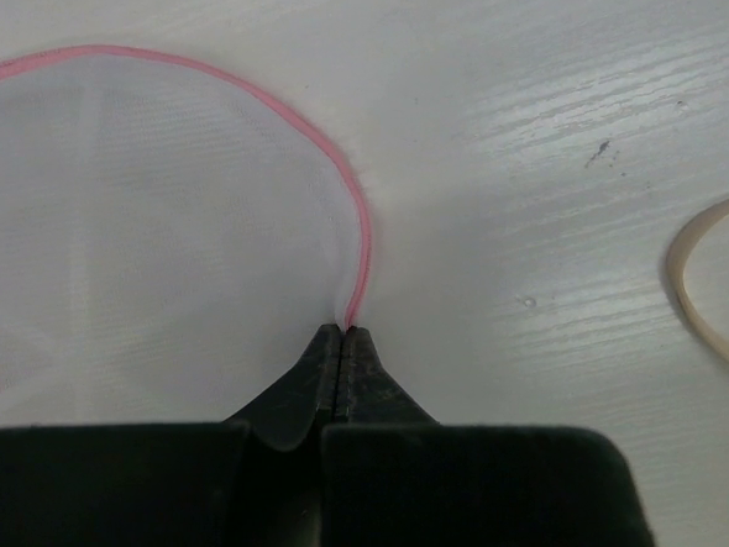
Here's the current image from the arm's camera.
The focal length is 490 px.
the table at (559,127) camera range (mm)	133
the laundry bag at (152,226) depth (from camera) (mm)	145
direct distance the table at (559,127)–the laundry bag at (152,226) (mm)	121
